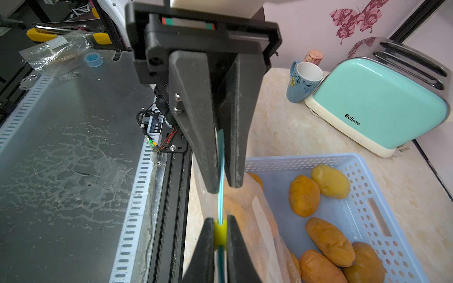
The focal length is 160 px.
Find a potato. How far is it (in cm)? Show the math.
Location: (331, 241)
Opposite edges: (320, 250), (341, 232)
Apparent size = sqrt((341 - 320)^2 + (250 - 232)^2) = 28 px
Actual size: about 5.2 cm
Distance from the camera = focal length * actual size / apparent size = 160 * 5.2 / 28 = 29.7 cm
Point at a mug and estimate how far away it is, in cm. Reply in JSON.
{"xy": [305, 73], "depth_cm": 50.1}
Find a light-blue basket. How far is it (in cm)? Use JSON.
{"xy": [361, 214], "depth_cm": 36.4}
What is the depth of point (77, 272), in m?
0.30
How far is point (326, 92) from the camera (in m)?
0.47
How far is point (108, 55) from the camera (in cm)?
58.9
